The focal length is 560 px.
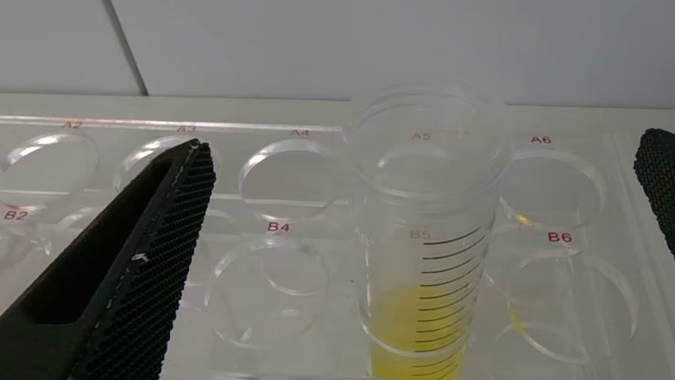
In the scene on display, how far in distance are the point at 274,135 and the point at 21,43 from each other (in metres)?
0.137

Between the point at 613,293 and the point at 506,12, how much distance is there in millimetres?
130

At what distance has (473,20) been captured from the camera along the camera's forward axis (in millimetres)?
253

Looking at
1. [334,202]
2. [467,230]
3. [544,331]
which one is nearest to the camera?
[467,230]

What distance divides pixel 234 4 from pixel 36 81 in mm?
127

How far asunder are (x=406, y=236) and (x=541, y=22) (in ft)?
0.618

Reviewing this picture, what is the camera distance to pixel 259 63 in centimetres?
28.4

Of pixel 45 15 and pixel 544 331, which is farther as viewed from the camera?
pixel 45 15

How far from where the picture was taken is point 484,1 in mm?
245

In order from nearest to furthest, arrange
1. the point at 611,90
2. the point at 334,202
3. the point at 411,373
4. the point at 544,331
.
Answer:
the point at 411,373 → the point at 544,331 → the point at 334,202 → the point at 611,90

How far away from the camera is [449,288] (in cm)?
11.4

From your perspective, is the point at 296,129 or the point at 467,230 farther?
the point at 296,129

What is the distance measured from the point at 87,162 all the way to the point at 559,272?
8.59 inches

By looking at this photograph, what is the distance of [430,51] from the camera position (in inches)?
10.55

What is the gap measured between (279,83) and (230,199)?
0.077 m

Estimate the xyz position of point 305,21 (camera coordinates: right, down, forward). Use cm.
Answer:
(-1.5, -7.9, 26.3)

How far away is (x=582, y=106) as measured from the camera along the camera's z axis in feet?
0.929

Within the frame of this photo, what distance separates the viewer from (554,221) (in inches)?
9.16

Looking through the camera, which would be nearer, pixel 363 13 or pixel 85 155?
pixel 363 13

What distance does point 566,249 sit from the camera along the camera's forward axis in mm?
220

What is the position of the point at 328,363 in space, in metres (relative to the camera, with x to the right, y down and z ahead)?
(-0.003, 0.058, 0.191)

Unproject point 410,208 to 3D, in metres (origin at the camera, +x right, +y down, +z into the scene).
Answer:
(0.013, 0.003, 0.098)

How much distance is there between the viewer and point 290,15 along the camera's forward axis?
0.262 metres
